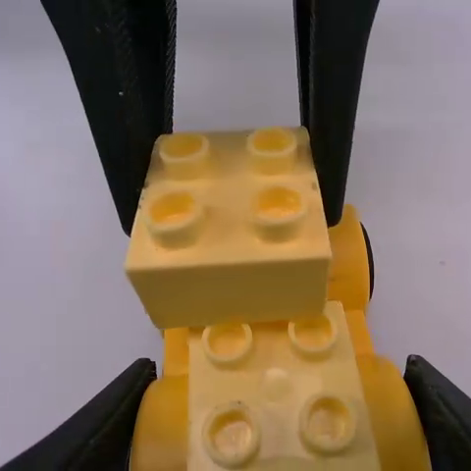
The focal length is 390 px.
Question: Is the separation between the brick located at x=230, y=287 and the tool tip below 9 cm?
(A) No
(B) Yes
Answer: (B) Yes

